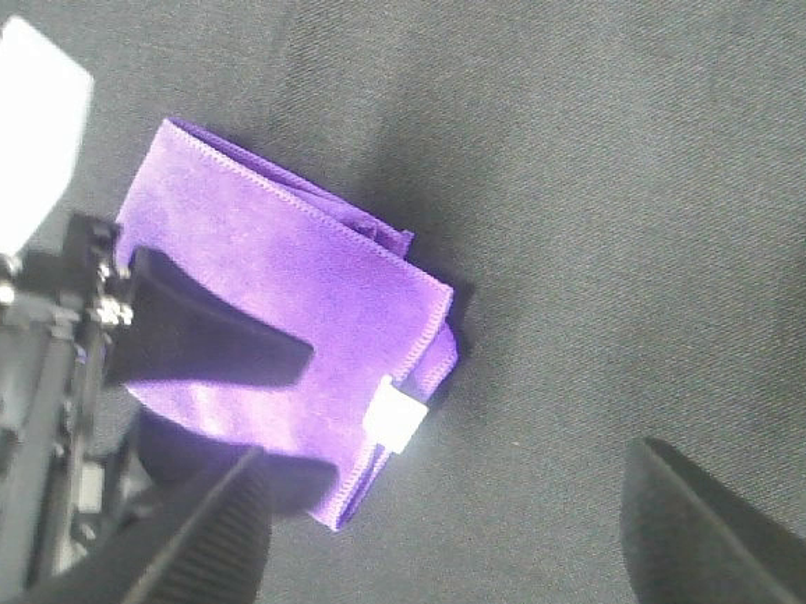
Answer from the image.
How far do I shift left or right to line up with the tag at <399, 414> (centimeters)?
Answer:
Left 1.7 centimeters.
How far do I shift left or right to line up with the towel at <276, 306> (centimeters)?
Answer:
Left 7.6 centimeters.
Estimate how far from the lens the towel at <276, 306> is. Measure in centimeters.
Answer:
Approximately 34.1 centimeters.
